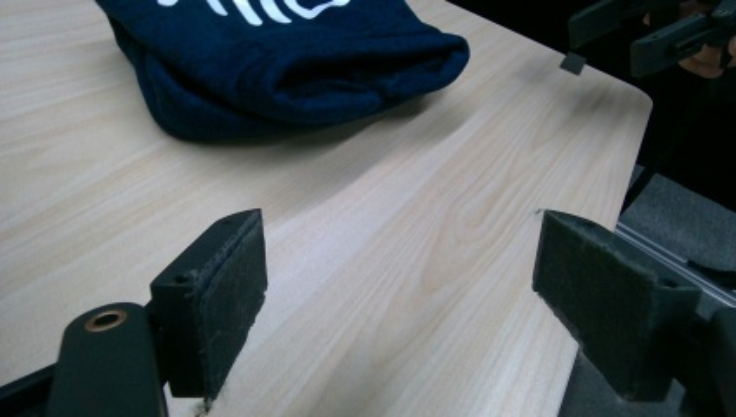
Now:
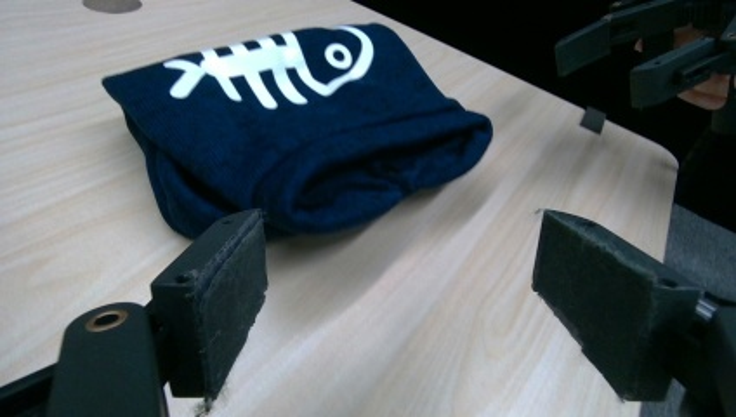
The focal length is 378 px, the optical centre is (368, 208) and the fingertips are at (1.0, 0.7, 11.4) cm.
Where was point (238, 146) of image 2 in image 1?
[224, 47]
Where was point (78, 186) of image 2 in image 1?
[71, 93]
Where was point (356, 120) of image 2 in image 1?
[338, 34]
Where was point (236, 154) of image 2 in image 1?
[222, 53]
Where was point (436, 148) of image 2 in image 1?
[414, 65]
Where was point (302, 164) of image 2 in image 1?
[283, 55]
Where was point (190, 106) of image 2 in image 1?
[177, 13]
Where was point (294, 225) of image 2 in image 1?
[275, 106]
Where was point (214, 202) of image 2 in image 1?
[201, 95]
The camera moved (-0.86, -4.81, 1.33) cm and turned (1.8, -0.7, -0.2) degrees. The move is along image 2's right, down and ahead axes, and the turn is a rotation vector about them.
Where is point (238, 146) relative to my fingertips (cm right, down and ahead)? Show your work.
Match in image 1: (224, 47)
Lens distortion: small
Corrected for the turn = (224, 47) rotated by (-1.8, 0.7, 0.2) degrees = (232, 61)
Disparity in y = 61 - 146 = -85 px
Pixels from centre = 61 - 208 = -147 px
Depth = (focal length * move down - pixels from centre * move ahead) / disparity = (378 * (-4.81) - (-147) * 1.33) / (-85) = (-1818.18 - (-195.51)) / (-85) = -1622.67 / (-85) = 19.1 cm
Right of the camera = (x - centre x) * depth / focal length = (238 - 368) * 19.1 / 378 = -6.6 cm
Down from the camera = (y - centre y) * depth / focal length = (146 - 208) * 19.1 / 378 = -3.1 cm
From the fingertips = (right, down, depth) - fingertips = (-6.6, -3.1, 19.1) - (1.0, 0.7, 11.4) = (-7.6, -3.8, 7.7) cm
Between the fingers? no
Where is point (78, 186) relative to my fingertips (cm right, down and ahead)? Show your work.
Match in image 1: (71, 93)
Lens distortion: small
Corrected for the turn = (71, 93) rotated by (-1.8, 0.7, 0.2) degrees = (81, 106)
Disparity in y = 106 - 186 = -80 px
Pixels from centre = 106 - 208 = -102 px
Depth = (focal length * move down - pixels from centre * move ahead) / disparity = (378 * (-4.81) - (-102) * 1.33) / (-80) = (-1818.18 - (-135.66)) / (-80) = -1682.52 / (-80) = 21.0 cm
Right of the camera ~ -16.3 cm
Down from the camera ~ -1.2 cm
From the fingertips = (right, down, depth) - fingertips = (-16.3, -1.2, 21.0) - (1.0, 0.7, 11.4) = (-17.3, -1.9, 9.6) cm
Between the fingers? no
